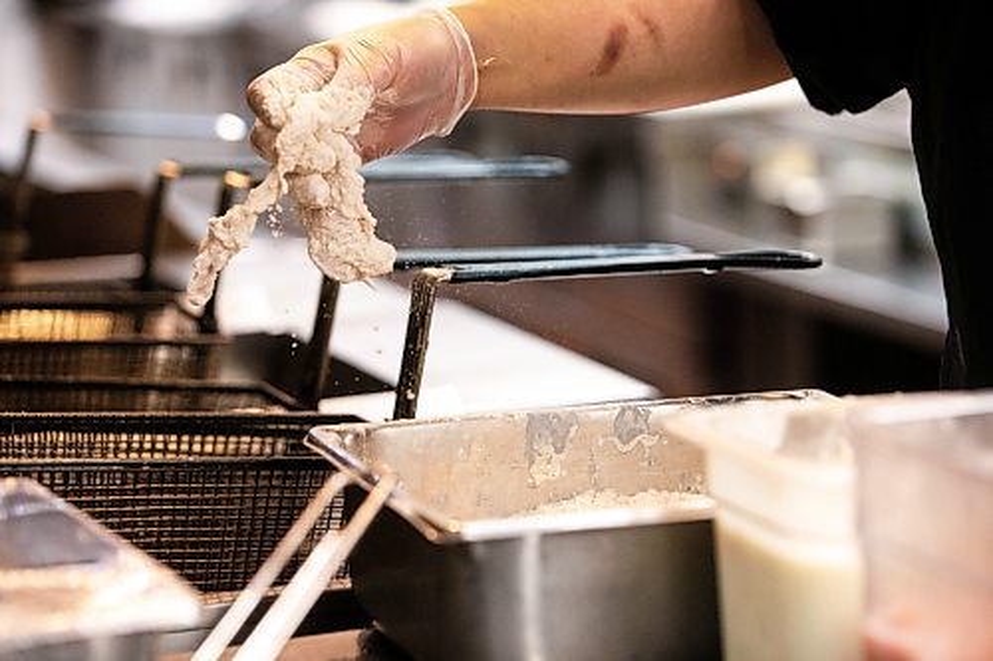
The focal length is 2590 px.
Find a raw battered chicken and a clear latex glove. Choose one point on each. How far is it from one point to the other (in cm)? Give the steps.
Raw battered chicken: at (310, 191), depth: about 161.5 cm
Clear latex glove: at (394, 74), depth: about 169.7 cm
Gap in the image plane: about 9.5 cm
Depth gap = 169.7 - 161.5 = 8.2 cm
Straight-line distance = sqrt(gap in the image plane^2 + depth gap^2) = sqrt(9.5^2 + 8.2^2) = 12.5 cm
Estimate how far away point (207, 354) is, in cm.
225.7
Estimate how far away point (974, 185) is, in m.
1.61
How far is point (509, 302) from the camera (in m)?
1.88
